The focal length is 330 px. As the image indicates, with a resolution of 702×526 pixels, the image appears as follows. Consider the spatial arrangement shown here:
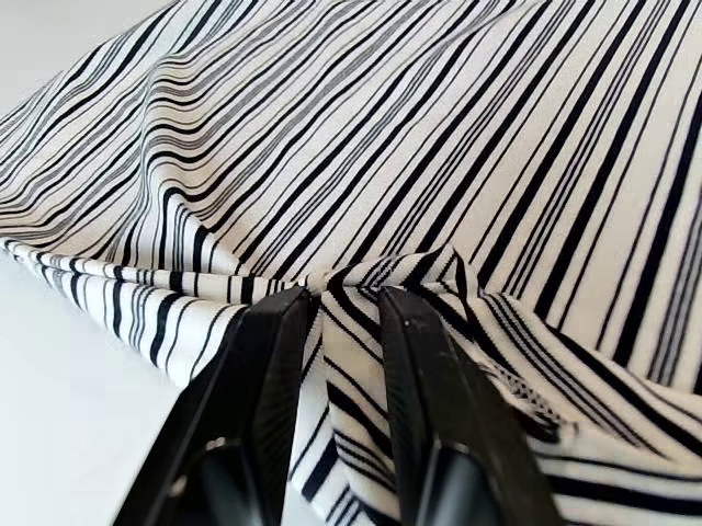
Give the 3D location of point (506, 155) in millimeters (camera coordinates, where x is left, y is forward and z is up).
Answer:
(-62, 136, 52)

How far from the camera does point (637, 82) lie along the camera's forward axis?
0.482ft

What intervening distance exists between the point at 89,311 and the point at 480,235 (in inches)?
6.49

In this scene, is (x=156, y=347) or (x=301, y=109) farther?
(x=301, y=109)

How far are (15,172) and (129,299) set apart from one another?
171mm

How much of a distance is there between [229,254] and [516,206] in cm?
11.3

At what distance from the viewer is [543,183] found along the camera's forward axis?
0.418 ft

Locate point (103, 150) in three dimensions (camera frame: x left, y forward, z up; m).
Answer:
(0.147, 0.194, 0.077)

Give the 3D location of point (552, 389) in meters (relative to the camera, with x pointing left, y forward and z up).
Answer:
(-0.056, 0.095, -0.031)

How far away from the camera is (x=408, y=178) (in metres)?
0.139

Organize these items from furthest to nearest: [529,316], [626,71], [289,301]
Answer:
[626,71], [529,316], [289,301]

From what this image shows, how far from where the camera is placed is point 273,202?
0.479 ft

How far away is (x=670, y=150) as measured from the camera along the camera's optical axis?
0.420 feet

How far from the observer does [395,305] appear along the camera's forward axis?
0.079 m

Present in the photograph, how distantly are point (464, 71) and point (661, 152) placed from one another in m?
0.092

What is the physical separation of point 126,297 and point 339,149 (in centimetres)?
10.7

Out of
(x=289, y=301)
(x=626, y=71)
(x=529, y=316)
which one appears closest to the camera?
(x=289, y=301)

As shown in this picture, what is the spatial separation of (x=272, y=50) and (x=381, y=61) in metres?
0.069

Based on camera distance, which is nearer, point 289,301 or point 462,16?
point 289,301

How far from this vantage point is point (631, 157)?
0.418 feet

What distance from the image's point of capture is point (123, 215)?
0.535 ft

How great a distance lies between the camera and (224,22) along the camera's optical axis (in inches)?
9.16

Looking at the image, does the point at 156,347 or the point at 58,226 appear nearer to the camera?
the point at 156,347
